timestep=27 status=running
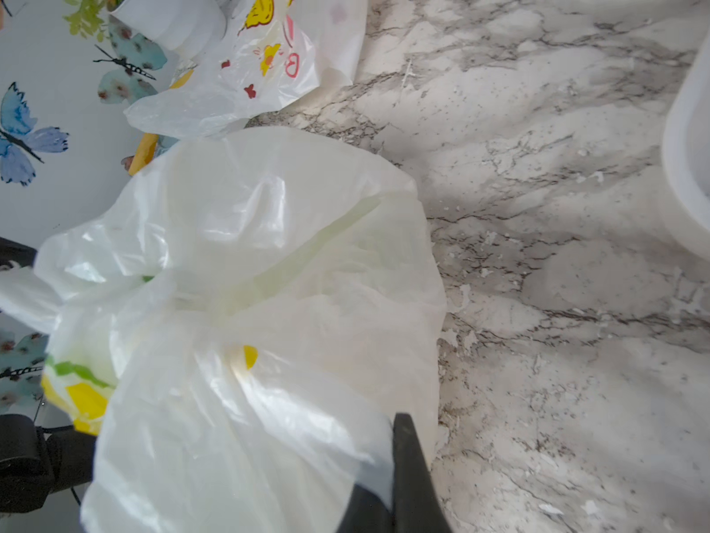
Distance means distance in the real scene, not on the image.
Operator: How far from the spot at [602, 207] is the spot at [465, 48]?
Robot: The segment joining the spot at [465, 48] and the spot at [602, 207] has a length of 0.178 m.
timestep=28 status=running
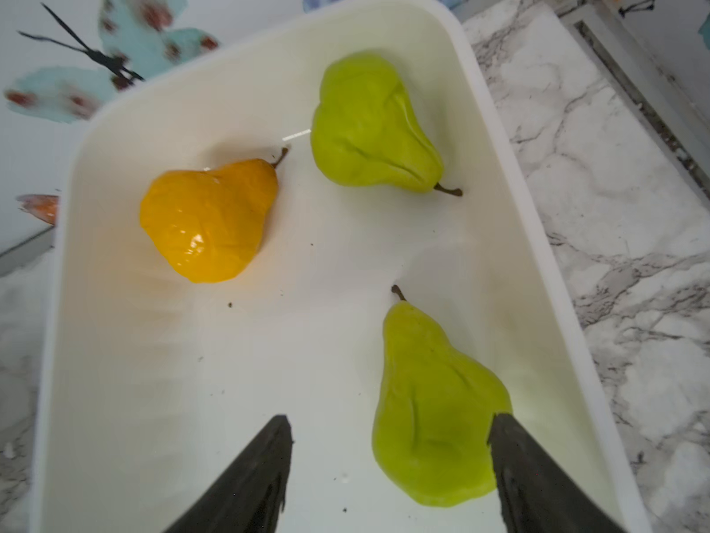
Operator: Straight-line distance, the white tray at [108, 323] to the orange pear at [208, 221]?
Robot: The 3D distance between the white tray at [108, 323] and the orange pear at [208, 221] comes to 0.086 m.
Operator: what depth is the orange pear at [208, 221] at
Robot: The scene depth at the orange pear at [208, 221] is 0.181 m.
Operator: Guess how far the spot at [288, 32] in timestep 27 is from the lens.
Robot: The spot at [288, 32] in timestep 27 is at a depth of 0.299 m.
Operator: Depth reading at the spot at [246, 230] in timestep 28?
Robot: From the lens, the spot at [246, 230] in timestep 28 is about 0.196 m away.
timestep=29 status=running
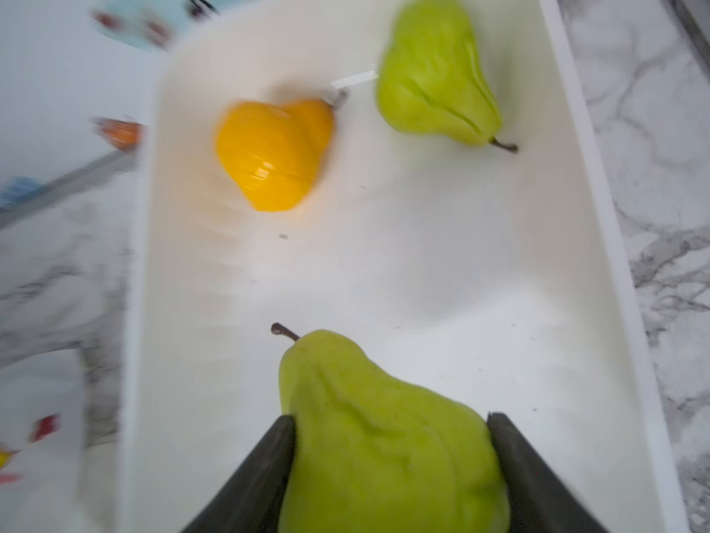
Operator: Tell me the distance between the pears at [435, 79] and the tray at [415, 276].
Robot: The pears at [435, 79] and the tray at [415, 276] sit about 0.110 m from each other.
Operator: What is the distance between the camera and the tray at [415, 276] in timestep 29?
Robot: Along the camera's viewing axis, the tray at [415, 276] in timestep 29 is 0.199 m out.
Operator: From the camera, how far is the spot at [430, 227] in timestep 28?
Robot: The camera sees the spot at [430, 227] in timestep 28 at a depth of 0.190 m.
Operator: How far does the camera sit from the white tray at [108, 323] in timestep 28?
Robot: The white tray at [108, 323] in timestep 28 is at a depth of 0.194 m.
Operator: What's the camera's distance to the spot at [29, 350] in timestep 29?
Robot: In camera coordinates, the spot at [29, 350] in timestep 29 has a depth of 0.311 m.
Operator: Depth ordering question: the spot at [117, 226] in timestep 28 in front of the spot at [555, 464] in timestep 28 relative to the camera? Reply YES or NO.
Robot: NO
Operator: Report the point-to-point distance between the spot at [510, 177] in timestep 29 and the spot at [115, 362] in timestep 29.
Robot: The straight-line distance between the spot at [510, 177] in timestep 29 and the spot at [115, 362] in timestep 29 is 0.344 m.
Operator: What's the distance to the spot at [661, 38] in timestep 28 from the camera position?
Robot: The camera is separated from the spot at [661, 38] in timestep 28 by 0.192 m.
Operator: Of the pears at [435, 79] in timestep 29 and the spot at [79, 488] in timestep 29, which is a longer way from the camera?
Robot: Of the two, the pears at [435, 79] in timestep 29 and the spot at [79, 488] in timestep 29, the farther is the spot at [79, 488] in timestep 29.
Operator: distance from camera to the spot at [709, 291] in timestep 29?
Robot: The range from the camera to the spot at [709, 291] in timestep 29 is 0.147 m.
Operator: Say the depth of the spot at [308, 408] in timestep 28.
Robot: The depth of the spot at [308, 408] in timestep 28 is 0.193 m.
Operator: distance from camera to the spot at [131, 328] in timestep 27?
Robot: The estimated depth of the spot at [131, 328] in timestep 27 from the camera is 0.113 m.
